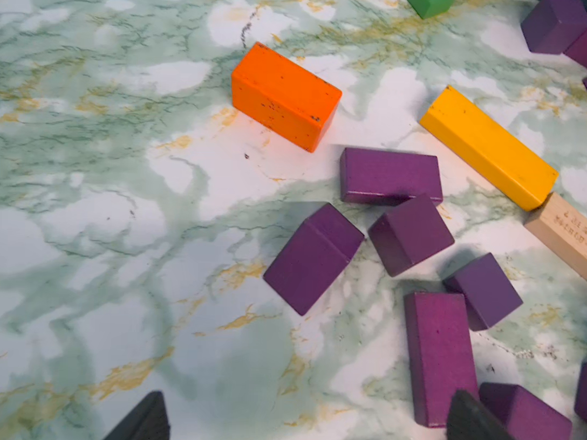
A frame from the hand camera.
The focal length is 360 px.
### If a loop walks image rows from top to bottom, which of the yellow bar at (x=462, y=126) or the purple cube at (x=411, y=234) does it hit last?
The purple cube

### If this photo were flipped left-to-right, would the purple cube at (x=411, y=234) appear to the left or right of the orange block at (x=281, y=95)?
Left

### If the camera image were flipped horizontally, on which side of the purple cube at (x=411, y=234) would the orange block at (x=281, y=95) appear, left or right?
Right

